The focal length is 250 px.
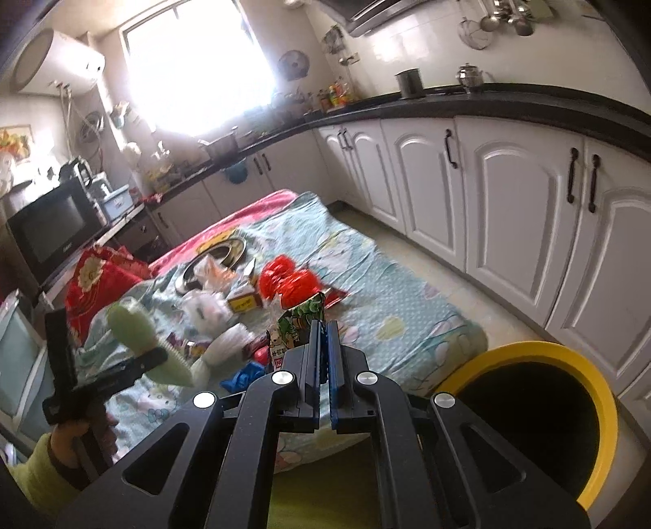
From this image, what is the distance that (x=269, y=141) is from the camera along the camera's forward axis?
1.515 metres

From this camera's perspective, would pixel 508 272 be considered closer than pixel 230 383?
No

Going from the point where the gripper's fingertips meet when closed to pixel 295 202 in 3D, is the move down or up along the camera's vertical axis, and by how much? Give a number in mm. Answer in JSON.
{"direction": "up", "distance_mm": 216}

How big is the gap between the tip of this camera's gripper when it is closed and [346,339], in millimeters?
158

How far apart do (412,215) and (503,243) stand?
495 millimetres

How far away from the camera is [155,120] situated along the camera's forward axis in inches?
59.16

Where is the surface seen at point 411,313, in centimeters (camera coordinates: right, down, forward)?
(10.2, 5.5, 27.6)

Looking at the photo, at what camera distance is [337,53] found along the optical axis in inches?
60.75

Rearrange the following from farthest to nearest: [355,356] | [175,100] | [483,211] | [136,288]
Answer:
[175,100]
[483,211]
[136,288]
[355,356]

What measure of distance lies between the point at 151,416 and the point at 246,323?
21.7cm

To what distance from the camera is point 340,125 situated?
4.001ft

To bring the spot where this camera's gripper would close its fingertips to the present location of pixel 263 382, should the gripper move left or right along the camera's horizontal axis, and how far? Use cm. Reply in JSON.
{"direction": "left", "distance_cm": 2.1}

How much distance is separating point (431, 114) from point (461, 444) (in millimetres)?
814

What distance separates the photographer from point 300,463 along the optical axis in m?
0.192

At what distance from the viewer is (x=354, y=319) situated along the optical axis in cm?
29.9

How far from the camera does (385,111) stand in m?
0.797

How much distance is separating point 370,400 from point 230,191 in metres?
1.721

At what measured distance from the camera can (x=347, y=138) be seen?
123.3cm

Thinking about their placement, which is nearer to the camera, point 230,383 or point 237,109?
point 230,383

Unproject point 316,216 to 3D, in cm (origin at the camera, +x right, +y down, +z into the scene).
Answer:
(-1.7, -11.5, 56.3)

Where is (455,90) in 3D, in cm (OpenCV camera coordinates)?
(62.2, -83.4, 83.7)

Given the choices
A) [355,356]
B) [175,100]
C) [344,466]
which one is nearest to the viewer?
[355,356]

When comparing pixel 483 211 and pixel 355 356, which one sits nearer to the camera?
pixel 355 356

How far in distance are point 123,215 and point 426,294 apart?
1581 mm

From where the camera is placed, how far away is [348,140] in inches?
48.79

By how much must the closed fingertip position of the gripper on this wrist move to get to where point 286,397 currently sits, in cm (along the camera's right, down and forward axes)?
(-1.3, 0.6, -5.6)

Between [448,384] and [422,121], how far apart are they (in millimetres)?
776
